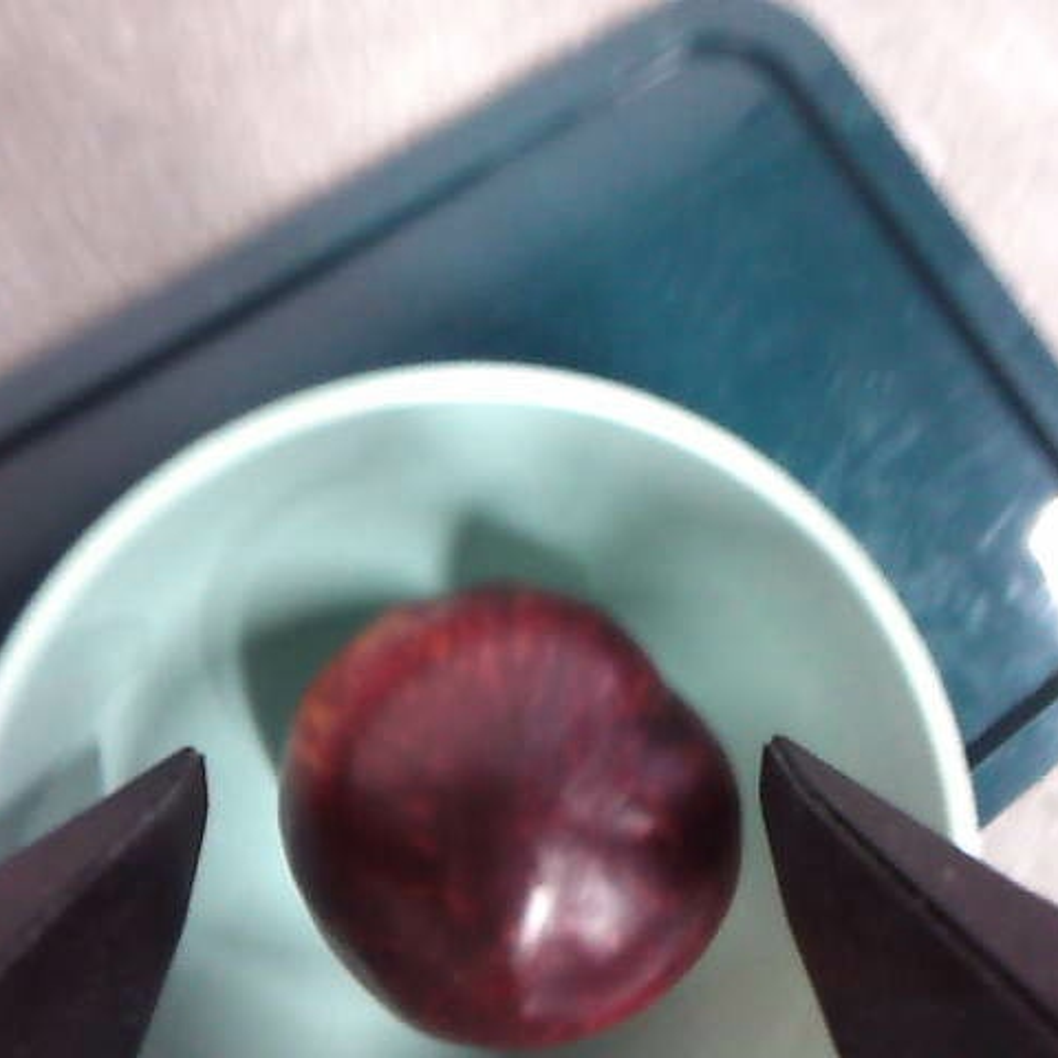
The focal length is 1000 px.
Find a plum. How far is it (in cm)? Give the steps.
Location: (514, 843)
Opposite edges: (350, 642), (658, 996)
Size in the image = sqrt((658 - 350)^2 + (996 - 642)^2) = 469 px
Real size: about 5.8 cm
Distance = focal length * real size / size in the image = 1000 * 5.8 / 469 = 12.4 cm
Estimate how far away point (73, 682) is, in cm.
13.0
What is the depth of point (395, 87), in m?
0.19
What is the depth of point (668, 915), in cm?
11.6
